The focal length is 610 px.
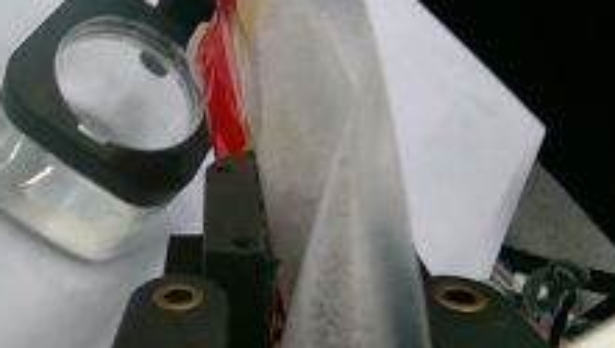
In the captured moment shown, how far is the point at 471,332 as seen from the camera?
0.246ft

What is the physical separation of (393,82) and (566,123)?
802mm

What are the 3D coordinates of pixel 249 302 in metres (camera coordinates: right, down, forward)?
(-0.009, 0.019, 0.088)

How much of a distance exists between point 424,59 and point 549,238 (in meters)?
1.305

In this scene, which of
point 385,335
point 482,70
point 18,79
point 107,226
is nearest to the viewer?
point 385,335

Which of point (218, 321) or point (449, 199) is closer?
point (218, 321)

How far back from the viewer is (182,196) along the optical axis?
0.298 meters

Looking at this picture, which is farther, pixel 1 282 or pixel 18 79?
pixel 1 282

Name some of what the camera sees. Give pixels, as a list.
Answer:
- small clear jar [96, 132]

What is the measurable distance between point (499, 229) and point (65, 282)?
292 mm

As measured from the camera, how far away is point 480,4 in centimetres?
99.4

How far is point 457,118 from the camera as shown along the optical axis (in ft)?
1.479

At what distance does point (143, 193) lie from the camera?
198mm

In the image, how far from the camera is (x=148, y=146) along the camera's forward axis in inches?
11.81

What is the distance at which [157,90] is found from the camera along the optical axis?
0.317 metres

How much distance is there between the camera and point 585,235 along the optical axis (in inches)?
61.83

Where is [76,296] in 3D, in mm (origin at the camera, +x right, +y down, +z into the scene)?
(-99, 53, 247)

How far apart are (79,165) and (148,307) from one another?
0.133 metres
